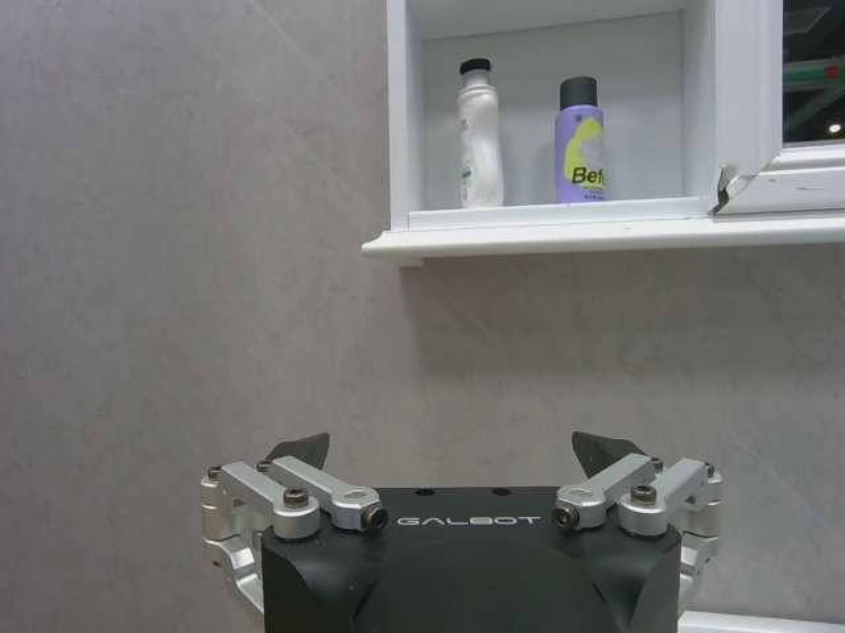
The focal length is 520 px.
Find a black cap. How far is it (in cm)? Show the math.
Position in the image: (578, 91)
Edges: (560, 93), (596, 90)
Span in pixels = √((596 − 560)² + (93 − 90)²) = 36 px
True span ≈ 3.2 cm
Depth = focal length × true span / span in pixels = 520 × 3.2 / 36 = 46.2 cm
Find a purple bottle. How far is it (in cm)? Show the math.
Position in the image: (578, 124)
Edges: (580, 77), (580, 201)
Span in pixels = 201 − 77 = 124 px
True span ≈ 11.4 cm
Depth = focal length × true span / span in pixels = 520 × 11.4 / 124 = 47.8 cm
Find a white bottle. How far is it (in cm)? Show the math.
Position in the image: (482, 187)
Edges: (478, 59), (482, 206)
Span in pixels = √((482 − 478)² + (206 − 59)²) = 147 px
True span ≈ 14.1 cm
Depth = focal length × true span / span in pixels = 520 × 14.1 / 147 = 49.9 cm
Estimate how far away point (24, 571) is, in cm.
70.7
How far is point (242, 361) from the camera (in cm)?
62.9
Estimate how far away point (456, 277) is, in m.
0.570
